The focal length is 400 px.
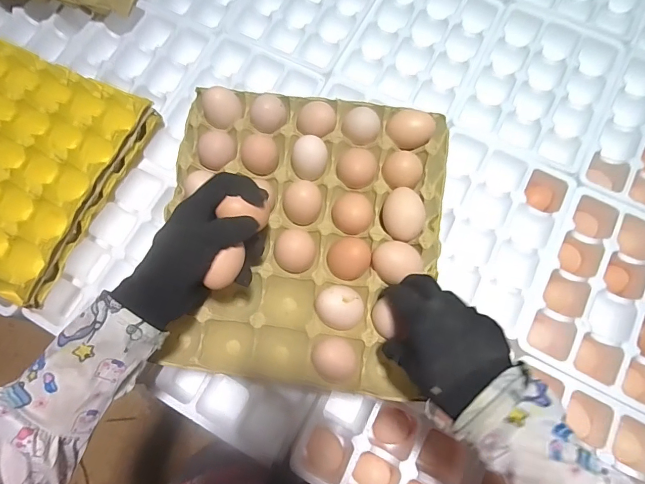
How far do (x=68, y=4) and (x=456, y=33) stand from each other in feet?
1.991

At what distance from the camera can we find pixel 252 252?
349mm

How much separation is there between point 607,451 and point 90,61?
855 millimetres

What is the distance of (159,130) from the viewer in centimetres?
56.0

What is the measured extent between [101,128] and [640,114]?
74.6cm

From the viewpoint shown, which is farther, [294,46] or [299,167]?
[294,46]

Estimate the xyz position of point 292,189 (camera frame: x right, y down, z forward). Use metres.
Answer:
(-0.030, -0.052, 0.397)

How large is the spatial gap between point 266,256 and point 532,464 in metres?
0.258

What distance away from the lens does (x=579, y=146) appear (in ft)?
1.932

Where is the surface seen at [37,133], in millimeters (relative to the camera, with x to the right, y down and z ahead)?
(-362, -138, 489)

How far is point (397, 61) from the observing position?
0.622m

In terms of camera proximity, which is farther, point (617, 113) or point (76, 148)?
point (617, 113)

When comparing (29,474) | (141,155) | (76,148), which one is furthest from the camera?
(141,155)

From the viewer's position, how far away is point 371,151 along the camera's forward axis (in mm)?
425

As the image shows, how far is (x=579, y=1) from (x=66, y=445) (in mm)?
883

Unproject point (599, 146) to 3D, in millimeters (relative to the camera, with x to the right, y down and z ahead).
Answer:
(384, -133, 590)

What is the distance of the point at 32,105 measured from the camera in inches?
19.59

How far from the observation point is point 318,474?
1.564 feet

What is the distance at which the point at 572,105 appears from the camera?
0.611m

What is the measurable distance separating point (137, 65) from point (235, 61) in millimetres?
150

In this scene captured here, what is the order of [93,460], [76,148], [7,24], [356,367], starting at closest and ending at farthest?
[356,367] < [76,148] < [7,24] < [93,460]

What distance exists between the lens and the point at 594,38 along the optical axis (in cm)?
64.9
